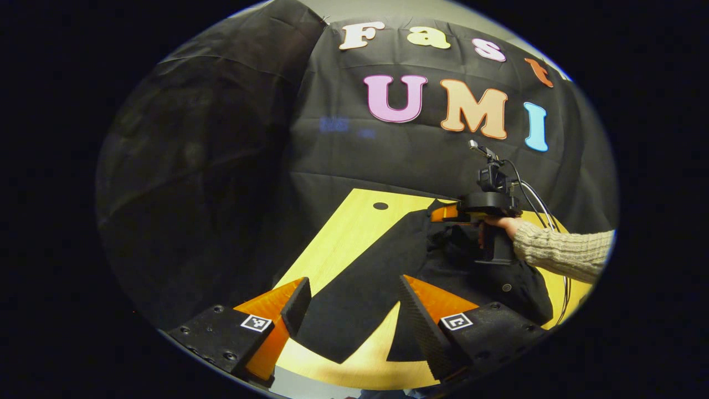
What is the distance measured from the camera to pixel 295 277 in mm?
278

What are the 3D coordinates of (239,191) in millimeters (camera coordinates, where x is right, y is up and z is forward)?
(-416, 42, 539)

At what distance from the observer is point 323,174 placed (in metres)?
0.907

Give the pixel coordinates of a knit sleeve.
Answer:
(559, 252)

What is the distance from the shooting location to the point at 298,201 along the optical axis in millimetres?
962

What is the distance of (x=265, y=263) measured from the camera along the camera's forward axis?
74.2 centimetres

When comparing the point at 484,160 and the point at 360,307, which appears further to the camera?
the point at 484,160

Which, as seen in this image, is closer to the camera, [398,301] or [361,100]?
[398,301]

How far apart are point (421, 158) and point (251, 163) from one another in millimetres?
743

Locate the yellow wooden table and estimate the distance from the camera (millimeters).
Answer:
(343, 233), 419 millimeters

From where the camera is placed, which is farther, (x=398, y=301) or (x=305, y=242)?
(x=305, y=242)

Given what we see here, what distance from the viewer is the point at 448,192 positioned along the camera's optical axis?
0.768 meters

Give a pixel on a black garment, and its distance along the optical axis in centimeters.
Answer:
(421, 260), 31.4 centimeters

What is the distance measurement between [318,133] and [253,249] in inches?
28.09

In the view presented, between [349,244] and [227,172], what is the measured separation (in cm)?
47.0

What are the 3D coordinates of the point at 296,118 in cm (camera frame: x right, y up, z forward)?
(-31.0, 51.1, 81.4)

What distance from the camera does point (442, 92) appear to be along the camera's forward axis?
586 millimetres

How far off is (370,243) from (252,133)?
0.601 meters

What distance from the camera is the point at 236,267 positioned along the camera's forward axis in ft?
1.727

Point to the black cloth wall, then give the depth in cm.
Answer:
[221,166], 43.0 cm

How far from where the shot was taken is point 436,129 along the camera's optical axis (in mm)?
681
